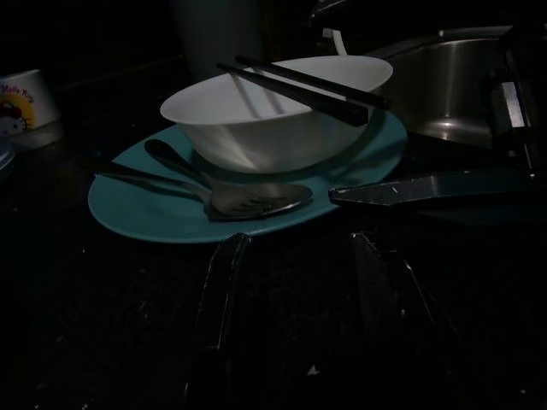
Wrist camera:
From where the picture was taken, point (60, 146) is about 15.7 in away.
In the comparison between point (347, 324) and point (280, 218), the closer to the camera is point (347, 324).
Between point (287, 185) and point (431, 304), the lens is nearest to point (431, 304).
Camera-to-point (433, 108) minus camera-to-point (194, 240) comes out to 20.2 in.
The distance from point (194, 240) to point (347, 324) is 3.0 in.
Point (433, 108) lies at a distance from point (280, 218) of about 24.2 in.
